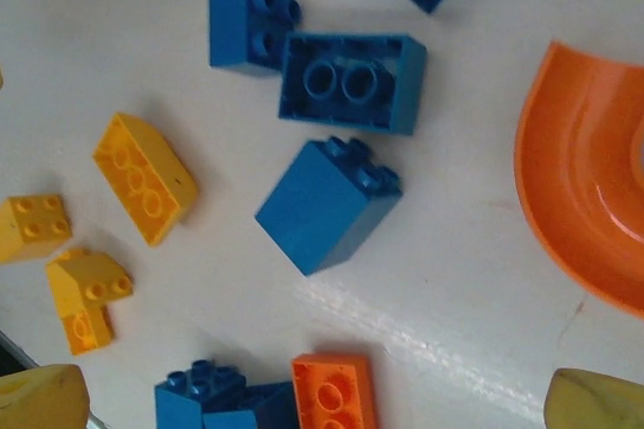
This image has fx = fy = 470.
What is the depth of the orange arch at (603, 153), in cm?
13.3
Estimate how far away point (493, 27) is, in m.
0.15
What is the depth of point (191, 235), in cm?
24.3
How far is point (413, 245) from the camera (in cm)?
17.8
